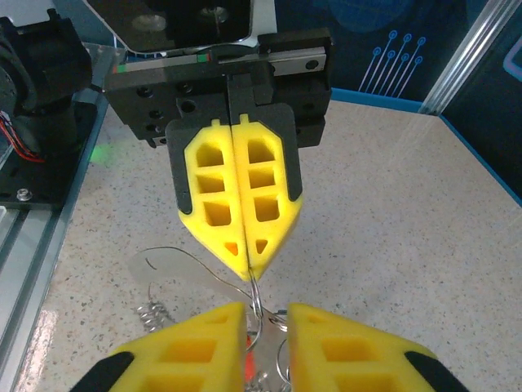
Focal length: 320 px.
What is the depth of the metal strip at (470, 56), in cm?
68.9
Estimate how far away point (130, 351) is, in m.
0.064
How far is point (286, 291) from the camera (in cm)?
33.7
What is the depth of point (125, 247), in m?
0.328
